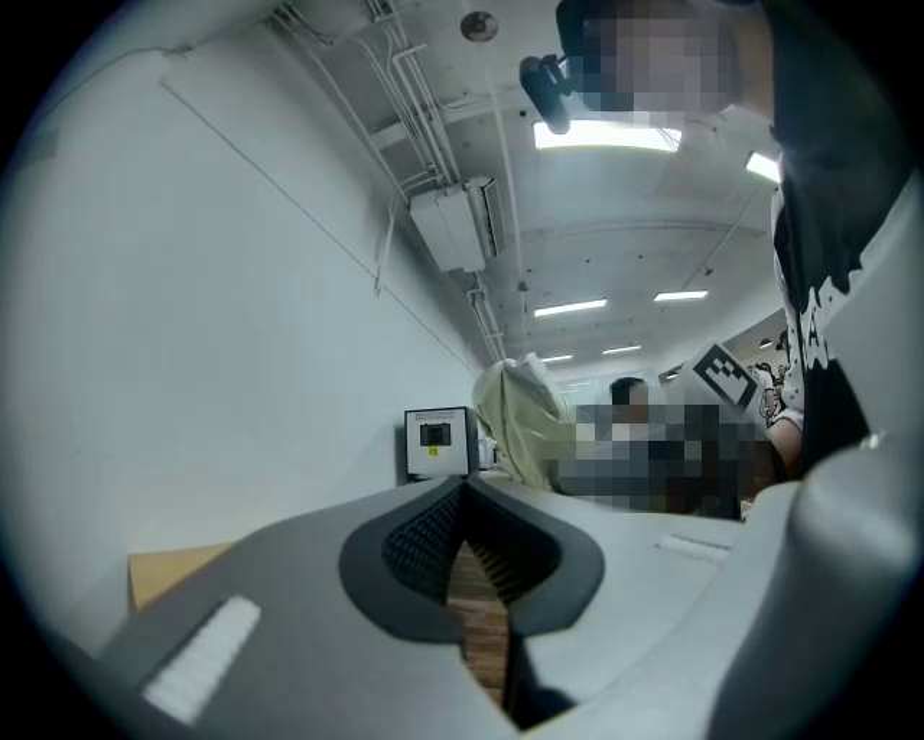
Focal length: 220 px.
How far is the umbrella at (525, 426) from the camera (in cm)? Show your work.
True span ~ 6.4 cm
Endpoints: (494, 442), (565, 406)
Span in the image = sqrt((565 - 494)**2 + (442 - 406)**2) = 80 px
Distance = focal length * true span / span in the image = 220 * 6.4 / 80 = 17.6 cm
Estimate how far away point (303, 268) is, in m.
0.848
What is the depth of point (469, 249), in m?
2.104
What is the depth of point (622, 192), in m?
1.821
